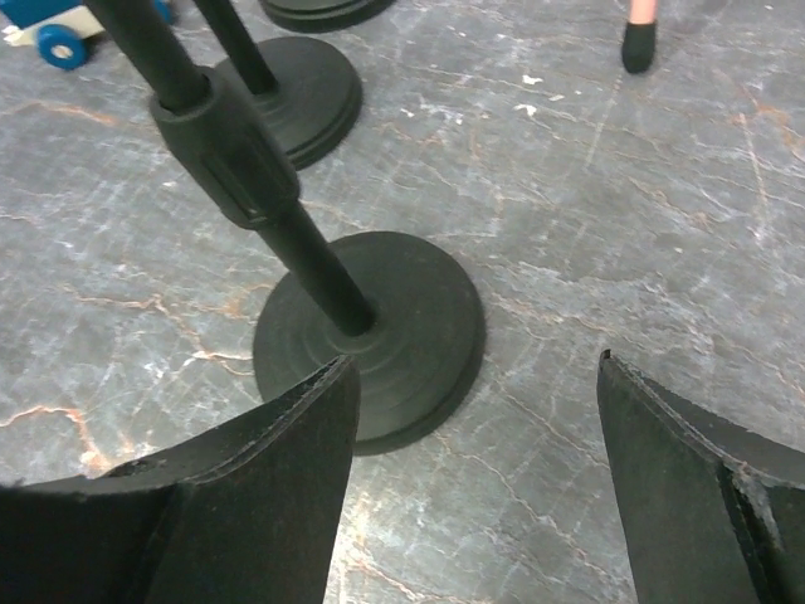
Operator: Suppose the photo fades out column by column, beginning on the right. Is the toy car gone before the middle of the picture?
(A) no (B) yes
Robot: (A) no
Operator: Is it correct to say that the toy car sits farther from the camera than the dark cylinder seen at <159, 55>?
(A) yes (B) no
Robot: (A) yes
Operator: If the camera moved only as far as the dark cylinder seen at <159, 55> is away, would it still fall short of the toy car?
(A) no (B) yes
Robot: (B) yes
